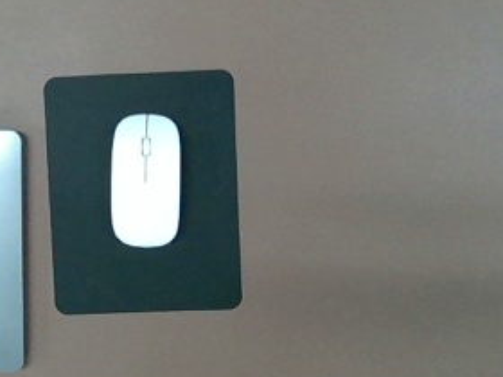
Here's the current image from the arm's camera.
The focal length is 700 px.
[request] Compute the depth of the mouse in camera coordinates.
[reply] 58.7 cm
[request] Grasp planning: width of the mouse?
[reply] 5.7 cm
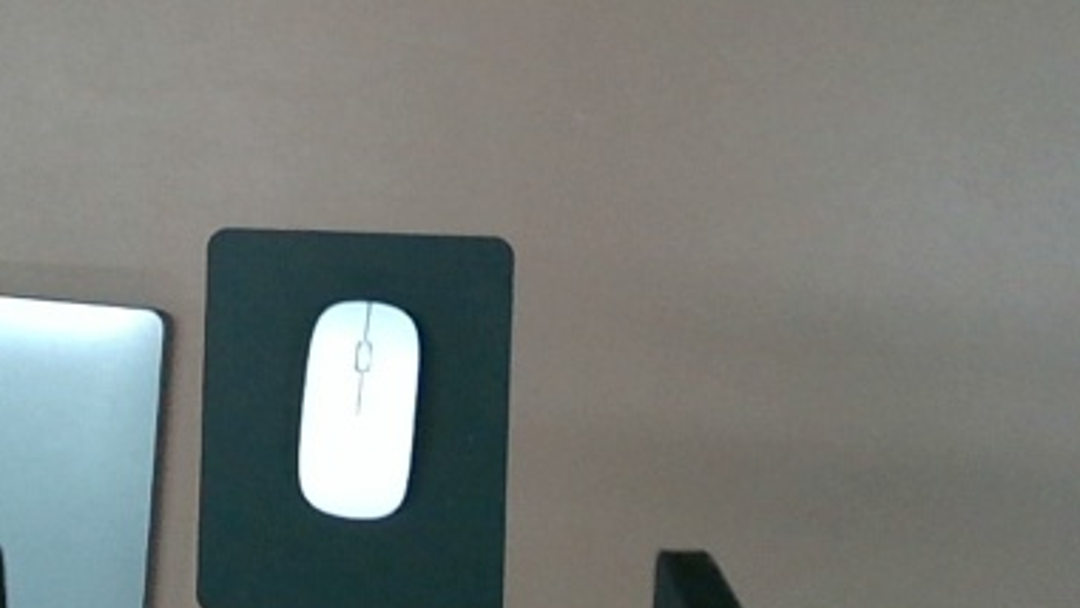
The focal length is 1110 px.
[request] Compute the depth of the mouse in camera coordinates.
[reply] 56.8 cm
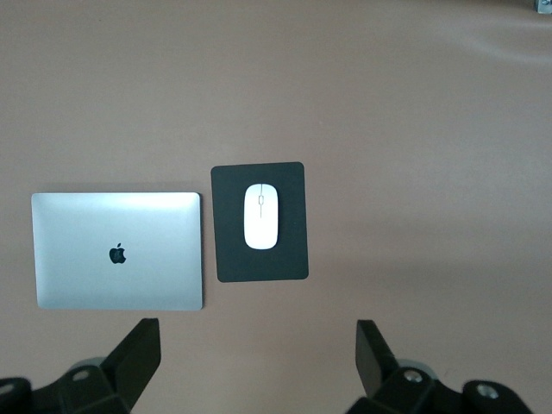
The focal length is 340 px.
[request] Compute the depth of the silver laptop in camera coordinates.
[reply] 59.2 cm
